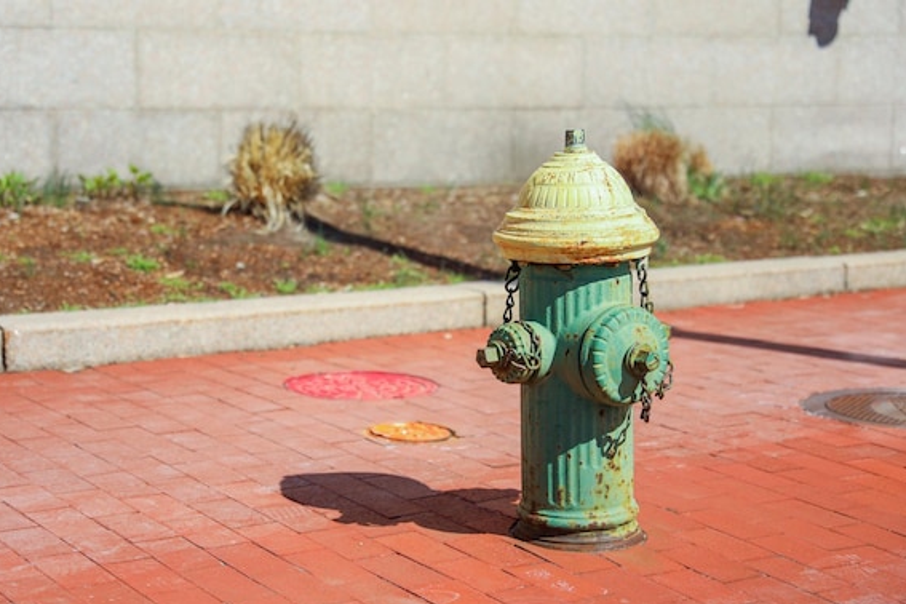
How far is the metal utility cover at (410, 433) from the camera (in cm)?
707.8
